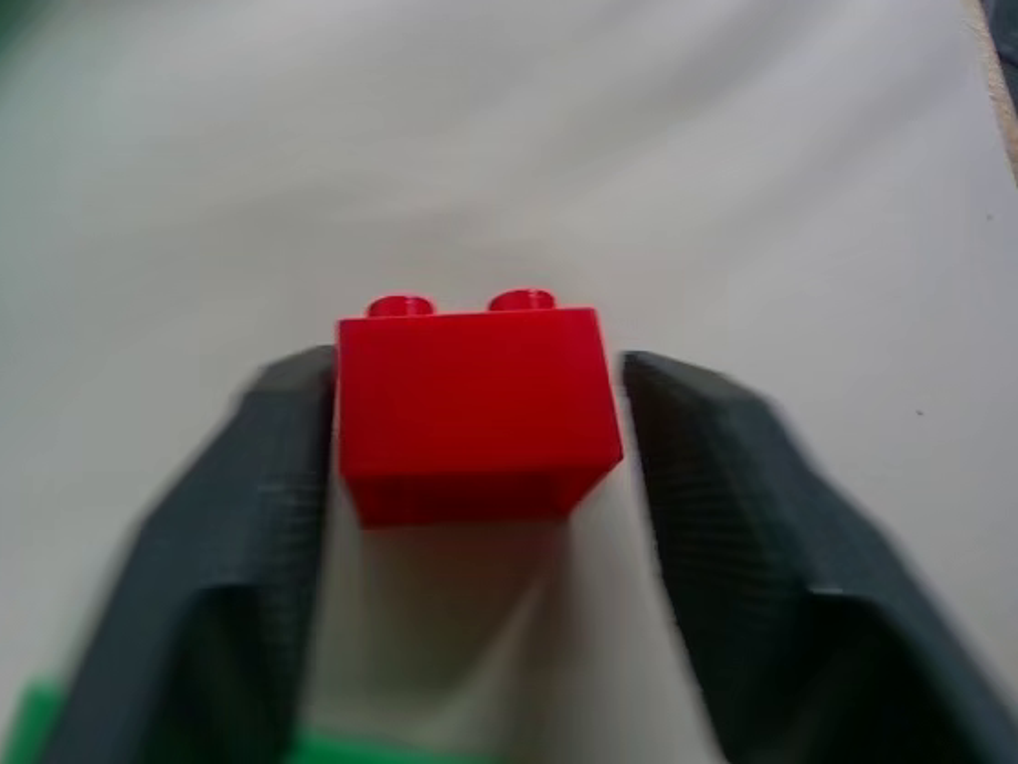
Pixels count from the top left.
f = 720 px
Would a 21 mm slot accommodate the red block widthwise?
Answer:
no
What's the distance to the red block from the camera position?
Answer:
89 mm
